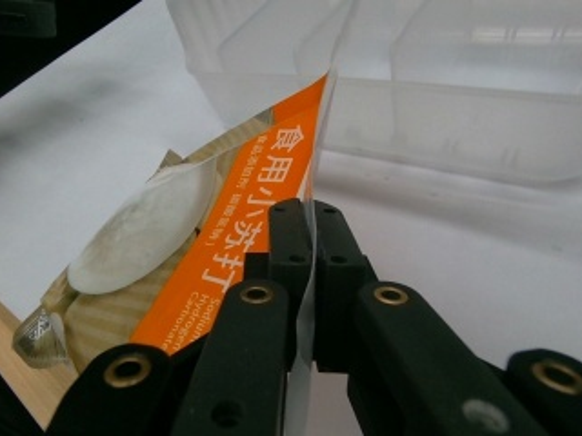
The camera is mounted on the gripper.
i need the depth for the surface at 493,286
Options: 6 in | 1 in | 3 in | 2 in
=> 6 in
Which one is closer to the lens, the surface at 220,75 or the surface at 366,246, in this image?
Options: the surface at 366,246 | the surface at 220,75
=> the surface at 366,246
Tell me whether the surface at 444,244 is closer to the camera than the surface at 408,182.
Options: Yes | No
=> Yes
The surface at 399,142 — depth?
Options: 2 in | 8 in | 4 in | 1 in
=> 8 in
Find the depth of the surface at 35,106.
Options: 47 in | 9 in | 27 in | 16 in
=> 16 in
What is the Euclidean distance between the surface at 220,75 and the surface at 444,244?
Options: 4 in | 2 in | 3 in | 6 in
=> 6 in
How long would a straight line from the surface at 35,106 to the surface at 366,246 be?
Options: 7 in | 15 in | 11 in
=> 15 in
